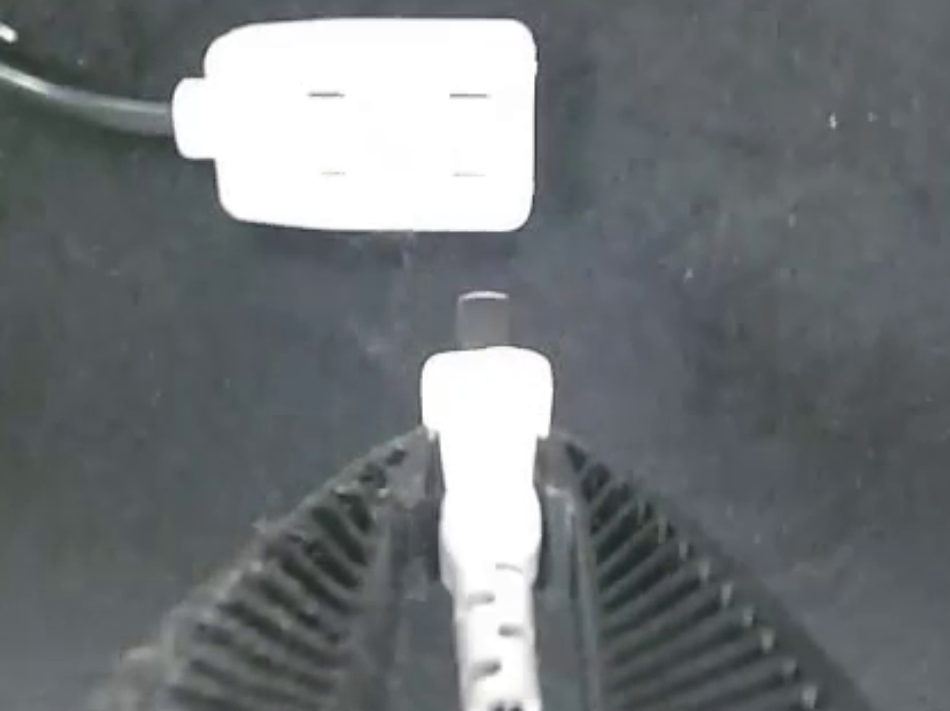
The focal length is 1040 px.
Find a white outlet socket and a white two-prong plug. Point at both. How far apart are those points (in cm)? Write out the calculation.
White outlet socket: pixel (375, 124), depth ~ 16.1 cm
White two-prong plug: pixel (487, 443), depth ~ 12.5 cm
Difference in the image plane ~ 4.9 cm
Depth difference = 16.1 - 12.5 = 3.6 cm
Total distance = sqrt(difference in the image plane**2 + depth difference**2) = sqrt(4.9**2 + 3.6**2) = 6.1 cm
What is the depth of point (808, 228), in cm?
18.4
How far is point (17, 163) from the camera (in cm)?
17.8
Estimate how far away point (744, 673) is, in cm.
8.9
